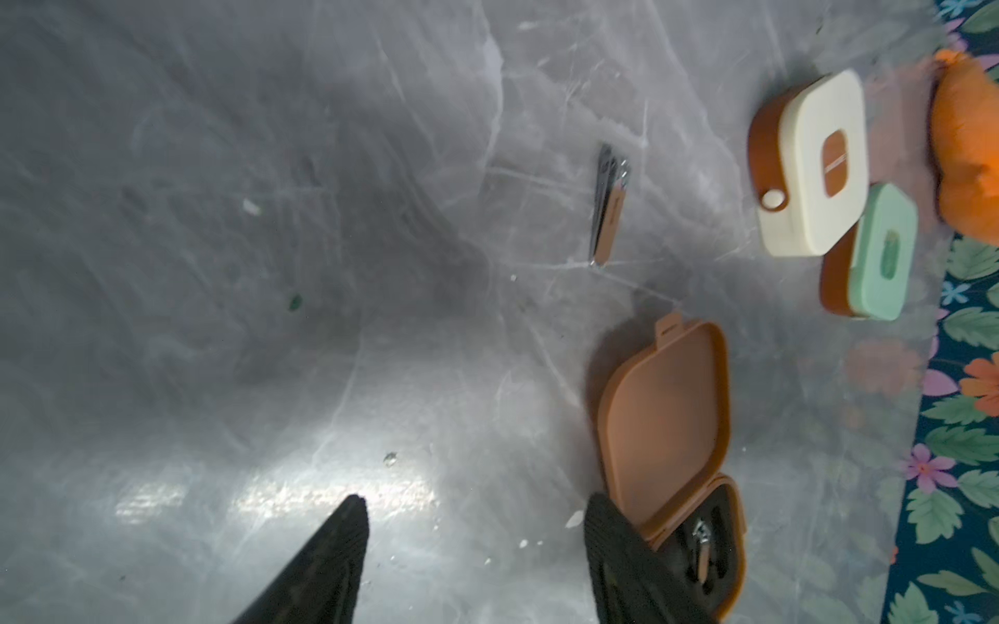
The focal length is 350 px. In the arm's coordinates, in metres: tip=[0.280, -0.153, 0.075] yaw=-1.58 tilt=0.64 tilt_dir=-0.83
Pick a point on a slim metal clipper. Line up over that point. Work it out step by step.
Slim metal clipper: at (607, 211)
Going straight down, the gripper lands at: (413, 431)
Offset right in the picture: about 0.102 m
Offset up in the picture: about 0.096 m
Picture right, in the arm's axes = (cos(yaw), sin(yaw)) = (cos(-1.58), sin(-1.58)) = (-0.009, -1.000)
Picture up, in the arm's axes = (-sin(yaw), cos(yaw)) = (1.000, -0.009)
Move = offset right * picture right + offset up * picture up = 0.102 * (-0.009, -1.000) + 0.096 * (1.000, -0.009) = (0.095, -0.103) m
Goal = tip + move = (0.280, -0.153) + (0.095, -0.103) = (0.375, -0.256) m
Distance to move = sqrt(0.095^2 + (-0.103)^2) = 0.140 m
Already lined up (within 0.02 m)? 0.140 >= 0.02, so no
